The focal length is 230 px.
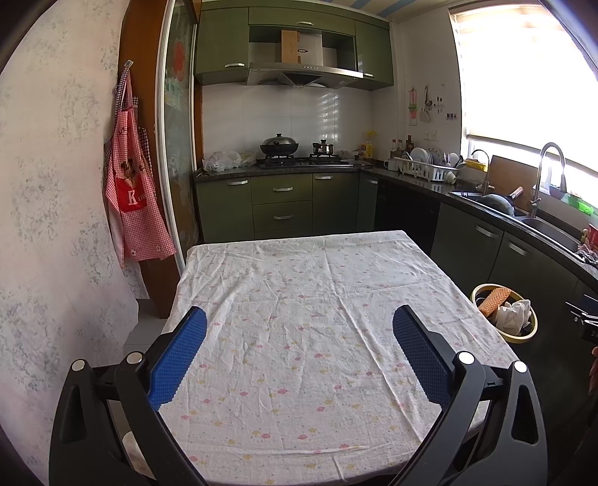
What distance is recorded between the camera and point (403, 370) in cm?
26.5

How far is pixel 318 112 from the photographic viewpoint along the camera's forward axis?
194.4cm

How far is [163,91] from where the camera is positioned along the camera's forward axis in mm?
730

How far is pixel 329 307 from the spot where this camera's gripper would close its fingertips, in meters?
0.286

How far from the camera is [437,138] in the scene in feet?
4.649

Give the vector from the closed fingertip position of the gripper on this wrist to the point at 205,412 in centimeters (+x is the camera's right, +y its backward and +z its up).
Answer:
(-11.3, -8.2, -16.9)

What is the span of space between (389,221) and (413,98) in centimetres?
120.4

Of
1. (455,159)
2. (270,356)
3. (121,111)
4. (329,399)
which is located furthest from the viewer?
(455,159)

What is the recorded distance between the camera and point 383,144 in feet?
6.510

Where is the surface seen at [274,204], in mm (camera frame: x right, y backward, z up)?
(-166, -1696, 314)

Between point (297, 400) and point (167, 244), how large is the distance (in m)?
0.984

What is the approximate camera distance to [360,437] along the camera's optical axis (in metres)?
0.186

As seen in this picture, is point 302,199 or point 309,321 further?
point 302,199

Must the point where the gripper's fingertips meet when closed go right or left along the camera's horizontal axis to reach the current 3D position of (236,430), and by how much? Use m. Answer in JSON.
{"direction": "left", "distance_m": 0.069}

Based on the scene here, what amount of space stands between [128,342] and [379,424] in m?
1.426

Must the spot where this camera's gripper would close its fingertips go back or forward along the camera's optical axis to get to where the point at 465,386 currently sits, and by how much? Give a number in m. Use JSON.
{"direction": "back", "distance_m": 0.081}

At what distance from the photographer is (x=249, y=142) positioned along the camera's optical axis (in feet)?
6.283

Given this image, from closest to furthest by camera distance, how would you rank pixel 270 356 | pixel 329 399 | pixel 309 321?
pixel 329 399 → pixel 270 356 → pixel 309 321

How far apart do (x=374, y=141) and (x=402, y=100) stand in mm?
563

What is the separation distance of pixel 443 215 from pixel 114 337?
166.2 centimetres

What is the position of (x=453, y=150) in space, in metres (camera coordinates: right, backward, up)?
(1.164, -1.302, 0.711)

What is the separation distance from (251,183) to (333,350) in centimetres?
147.1

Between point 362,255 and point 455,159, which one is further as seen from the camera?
point 455,159

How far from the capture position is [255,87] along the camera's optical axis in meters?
1.715

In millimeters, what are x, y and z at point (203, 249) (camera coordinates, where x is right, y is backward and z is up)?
(-242, -564, -7)

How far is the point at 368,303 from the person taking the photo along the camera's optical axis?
0.405 metres

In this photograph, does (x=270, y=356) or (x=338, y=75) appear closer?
(x=270, y=356)
